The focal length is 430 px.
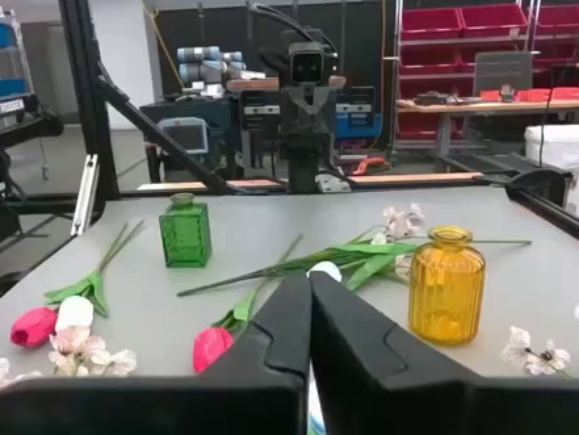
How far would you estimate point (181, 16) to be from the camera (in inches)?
166.38

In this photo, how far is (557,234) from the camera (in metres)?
0.590

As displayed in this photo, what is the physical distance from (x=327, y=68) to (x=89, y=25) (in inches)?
16.01

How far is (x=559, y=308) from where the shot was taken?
1.404 ft

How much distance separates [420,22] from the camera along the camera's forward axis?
162.65 inches

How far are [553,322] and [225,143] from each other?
105.23 inches

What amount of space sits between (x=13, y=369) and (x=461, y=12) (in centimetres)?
459.8

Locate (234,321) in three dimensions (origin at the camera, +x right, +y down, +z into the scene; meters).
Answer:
(-0.053, 0.098, 0.402)

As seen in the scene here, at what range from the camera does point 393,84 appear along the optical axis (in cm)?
422.0

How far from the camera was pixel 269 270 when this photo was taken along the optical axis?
50.9 centimetres

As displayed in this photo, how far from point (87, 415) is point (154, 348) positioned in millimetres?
382

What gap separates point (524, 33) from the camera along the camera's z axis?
3990 millimetres

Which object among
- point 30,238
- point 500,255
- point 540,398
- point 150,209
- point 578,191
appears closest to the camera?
point 540,398

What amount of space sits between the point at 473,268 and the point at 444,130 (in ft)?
10.018

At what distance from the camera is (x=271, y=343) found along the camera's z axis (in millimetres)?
67

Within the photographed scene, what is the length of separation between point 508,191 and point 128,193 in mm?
691

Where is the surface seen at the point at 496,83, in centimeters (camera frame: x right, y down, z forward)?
(163.8, -106.2, 342.9)

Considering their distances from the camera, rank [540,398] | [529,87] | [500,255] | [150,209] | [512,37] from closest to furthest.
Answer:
1. [540,398]
2. [500,255]
3. [150,209]
4. [529,87]
5. [512,37]

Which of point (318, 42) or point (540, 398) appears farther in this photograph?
point (318, 42)

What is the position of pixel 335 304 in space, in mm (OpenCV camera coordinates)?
(9, 17, 85)

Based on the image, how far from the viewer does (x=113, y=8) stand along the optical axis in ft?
14.813

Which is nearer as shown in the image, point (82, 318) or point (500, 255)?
point (82, 318)
